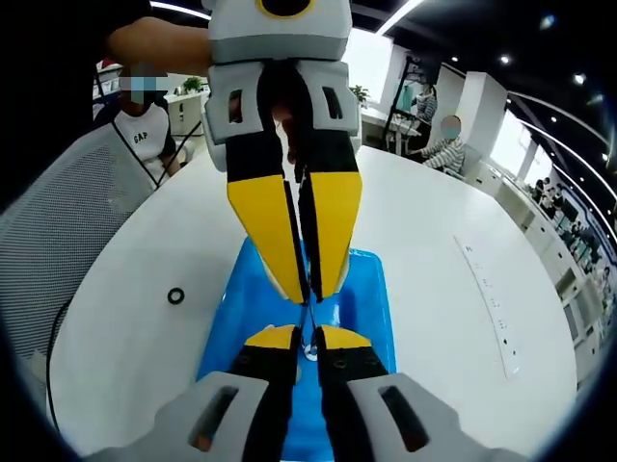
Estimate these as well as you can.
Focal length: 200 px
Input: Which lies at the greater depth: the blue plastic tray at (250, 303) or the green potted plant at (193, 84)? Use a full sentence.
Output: In terms of distance to the camera, between the blue plastic tray at (250, 303) and the green potted plant at (193, 84) the larger belongs to the green potted plant.
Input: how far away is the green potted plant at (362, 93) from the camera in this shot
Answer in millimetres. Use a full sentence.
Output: In camera coordinates, the green potted plant at (362, 93) has a depth of 2368 mm.
